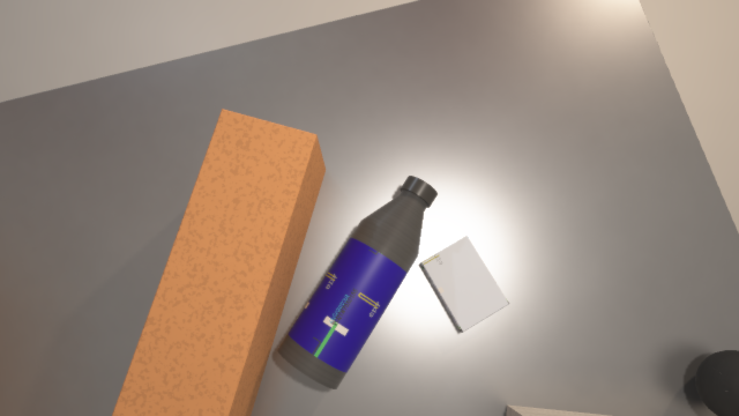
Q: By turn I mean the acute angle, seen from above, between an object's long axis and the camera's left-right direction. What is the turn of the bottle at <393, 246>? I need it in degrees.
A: 58°
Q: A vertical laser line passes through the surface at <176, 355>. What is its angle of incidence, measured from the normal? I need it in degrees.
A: 0°
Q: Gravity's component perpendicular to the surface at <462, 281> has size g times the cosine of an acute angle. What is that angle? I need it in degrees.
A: 0°
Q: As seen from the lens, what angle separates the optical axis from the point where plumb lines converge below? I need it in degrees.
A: 11°
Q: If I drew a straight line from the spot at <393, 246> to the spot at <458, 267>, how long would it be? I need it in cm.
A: 7 cm
